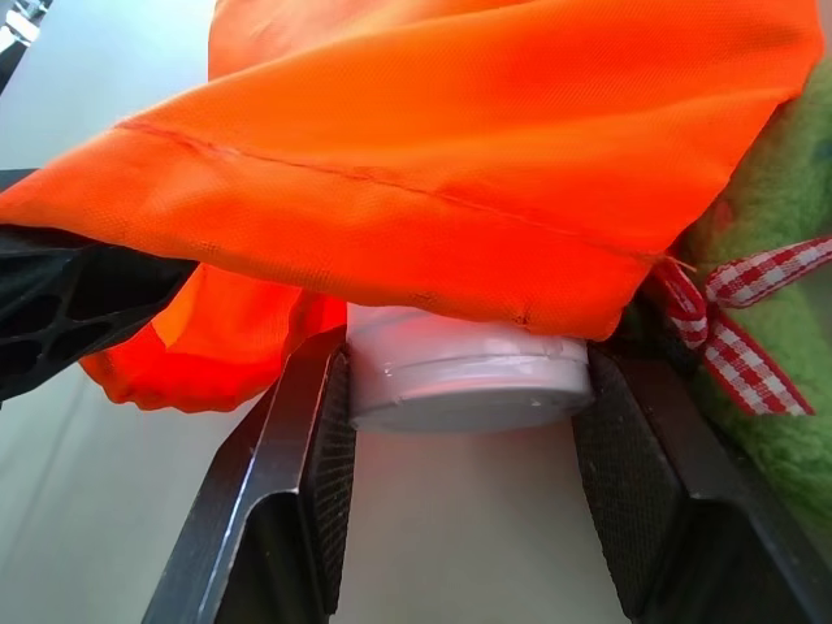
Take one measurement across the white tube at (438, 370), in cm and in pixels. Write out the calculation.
Physical size ≈ 3.4 cm
Edge pixels: (351, 368), (588, 376)
Apparent size = √((588 − 351)² + (376 − 368)²) = 237 px
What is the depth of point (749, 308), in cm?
7.0
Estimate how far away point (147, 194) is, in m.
0.070
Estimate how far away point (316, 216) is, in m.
0.062
